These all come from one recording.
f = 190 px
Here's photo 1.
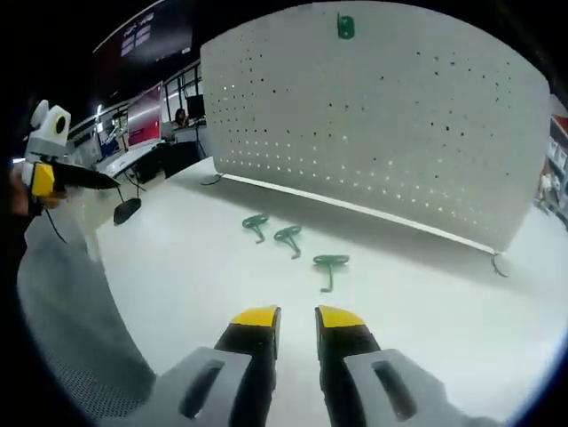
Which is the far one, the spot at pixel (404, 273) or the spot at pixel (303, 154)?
The spot at pixel (303, 154)
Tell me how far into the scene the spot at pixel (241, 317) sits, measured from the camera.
Around 0.084m
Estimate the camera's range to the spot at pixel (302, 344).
Around 0.151m
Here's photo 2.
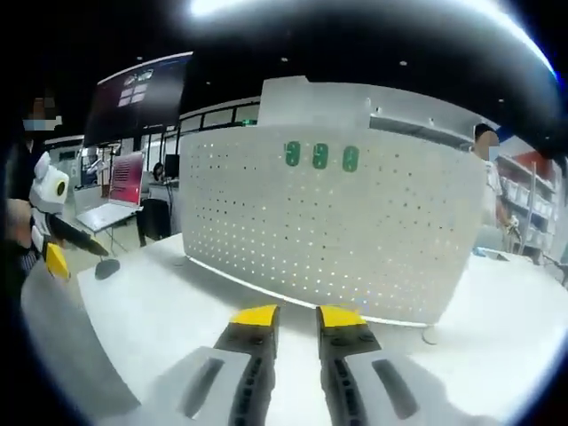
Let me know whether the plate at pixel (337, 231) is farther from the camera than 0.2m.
Yes
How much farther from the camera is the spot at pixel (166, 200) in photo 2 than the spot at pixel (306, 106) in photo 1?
1.949m
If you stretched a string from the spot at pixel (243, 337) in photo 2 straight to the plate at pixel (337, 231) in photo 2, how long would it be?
Around 0.281m
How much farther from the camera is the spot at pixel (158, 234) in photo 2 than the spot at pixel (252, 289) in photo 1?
1.891m
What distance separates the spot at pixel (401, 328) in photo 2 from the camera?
Around 0.308m
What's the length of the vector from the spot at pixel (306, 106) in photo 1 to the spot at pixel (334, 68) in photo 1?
Around 0.081m
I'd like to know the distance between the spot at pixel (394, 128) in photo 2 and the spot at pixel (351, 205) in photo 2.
Around 2.343m
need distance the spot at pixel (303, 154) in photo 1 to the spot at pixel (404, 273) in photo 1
Around 0.250m
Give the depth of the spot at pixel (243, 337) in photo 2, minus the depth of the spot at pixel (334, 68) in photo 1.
-0.142m
